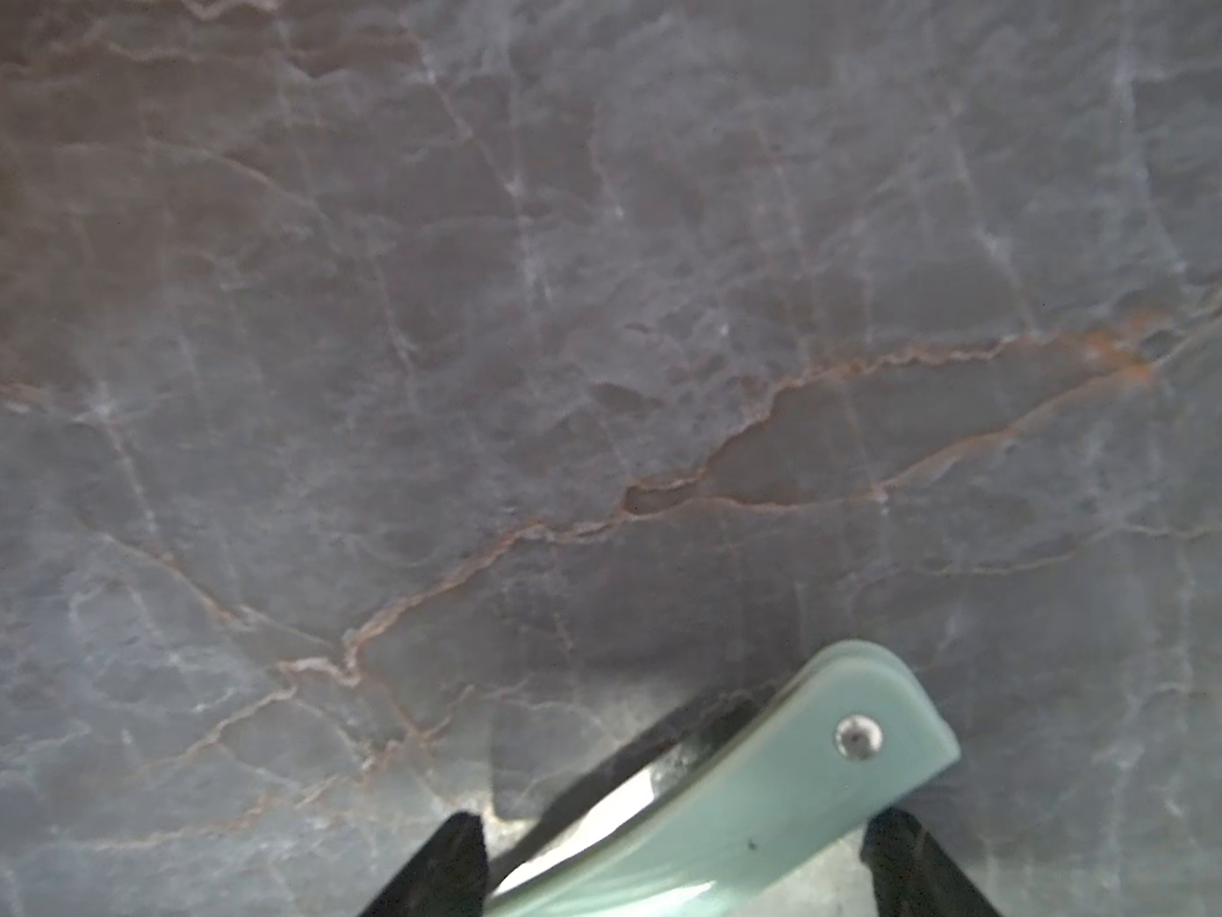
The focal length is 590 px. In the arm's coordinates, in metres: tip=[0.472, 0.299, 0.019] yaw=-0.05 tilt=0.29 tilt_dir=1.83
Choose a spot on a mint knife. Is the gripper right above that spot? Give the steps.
Mint knife: pixel (736, 794)
Where the gripper would land: (672, 853)
Offset right in the image ≈ 0.010 m
Offset up in the image ≈ 0.014 m
Image right, in the arm's axes = (cos(yaw), sin(yaw)) = (cos(-0.05), sin(-0.05)) = (0.999, -0.050)
Image up, in the arm's axes = (-sin(yaw), cos(yaw)) = (0.050, 0.999)
Move = offset right × image right + offset up × image up = 0.010 × (0.999, -0.050) + 0.014 × (0.050, 0.999) = (0.011, 0.013) m
Target = tip + move = (0.472, 0.299) + (0.011, 0.013) = (0.483, 0.312) m
Length of the move = √(0.011² + 0.013²) = 0.017 m
Lined up (within 0.02 m)? 0.017 < 0.02, so yes
